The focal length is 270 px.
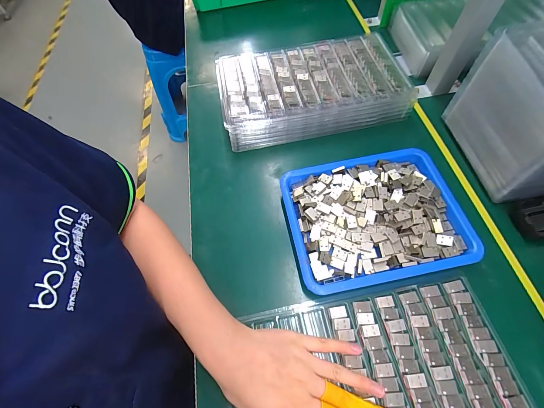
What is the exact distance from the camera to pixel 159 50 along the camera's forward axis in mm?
1124

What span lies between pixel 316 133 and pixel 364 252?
0.20 metres

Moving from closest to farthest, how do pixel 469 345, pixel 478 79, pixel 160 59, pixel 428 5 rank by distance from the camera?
pixel 469 345, pixel 478 79, pixel 428 5, pixel 160 59

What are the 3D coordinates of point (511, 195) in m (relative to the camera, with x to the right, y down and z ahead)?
(0.311, -0.011, 0.355)

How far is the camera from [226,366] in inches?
10.06

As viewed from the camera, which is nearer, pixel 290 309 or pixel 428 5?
pixel 290 309

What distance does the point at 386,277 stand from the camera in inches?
12.27

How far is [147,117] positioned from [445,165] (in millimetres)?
1583

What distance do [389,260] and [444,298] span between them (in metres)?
0.07

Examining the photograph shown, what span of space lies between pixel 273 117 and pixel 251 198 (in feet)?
0.42

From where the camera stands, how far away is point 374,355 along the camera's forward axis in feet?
0.95

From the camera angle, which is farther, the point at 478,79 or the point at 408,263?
the point at 478,79

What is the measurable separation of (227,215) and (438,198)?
0.936 ft

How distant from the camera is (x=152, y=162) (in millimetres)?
1416

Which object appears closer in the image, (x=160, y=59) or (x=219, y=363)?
(x=219, y=363)

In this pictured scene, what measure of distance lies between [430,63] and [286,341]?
499 millimetres

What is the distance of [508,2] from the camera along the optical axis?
544 mm

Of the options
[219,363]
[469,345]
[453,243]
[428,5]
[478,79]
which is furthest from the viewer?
[428,5]

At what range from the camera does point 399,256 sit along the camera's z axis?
1.095 ft

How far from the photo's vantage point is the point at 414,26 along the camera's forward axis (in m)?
0.56

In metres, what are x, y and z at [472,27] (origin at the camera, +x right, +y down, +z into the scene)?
(0.279, -0.246, 0.380)

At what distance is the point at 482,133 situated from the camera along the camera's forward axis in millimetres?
390

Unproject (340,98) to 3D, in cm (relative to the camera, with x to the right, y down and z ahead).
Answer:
(10.5, -16.2, 41.8)
